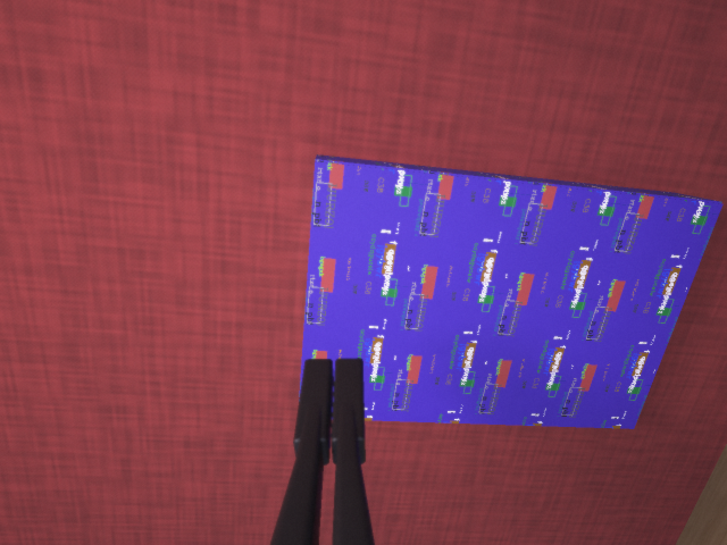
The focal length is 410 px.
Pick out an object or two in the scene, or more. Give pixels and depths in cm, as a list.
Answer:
- book (496, 291): 22.2 cm

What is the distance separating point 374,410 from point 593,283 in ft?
0.468

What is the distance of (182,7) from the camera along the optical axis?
7.68 inches

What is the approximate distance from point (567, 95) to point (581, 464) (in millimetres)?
267

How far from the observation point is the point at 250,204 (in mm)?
229

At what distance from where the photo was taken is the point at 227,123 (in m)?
0.214

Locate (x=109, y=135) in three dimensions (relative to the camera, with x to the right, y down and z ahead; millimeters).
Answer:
(-130, -70, 211)

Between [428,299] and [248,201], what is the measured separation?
0.113 m

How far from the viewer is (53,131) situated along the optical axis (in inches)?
8.19

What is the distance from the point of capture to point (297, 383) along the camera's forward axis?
27.0 cm

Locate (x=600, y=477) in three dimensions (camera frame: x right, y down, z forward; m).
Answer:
(0.186, 0.161, 0.322)

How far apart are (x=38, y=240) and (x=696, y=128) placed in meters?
0.375

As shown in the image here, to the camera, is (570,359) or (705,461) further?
(705,461)

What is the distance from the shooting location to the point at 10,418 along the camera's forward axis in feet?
0.856

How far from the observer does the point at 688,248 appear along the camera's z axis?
22.3 centimetres

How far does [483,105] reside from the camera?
0.726 ft

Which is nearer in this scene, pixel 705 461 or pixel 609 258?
pixel 609 258

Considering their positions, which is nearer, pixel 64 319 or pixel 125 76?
pixel 125 76
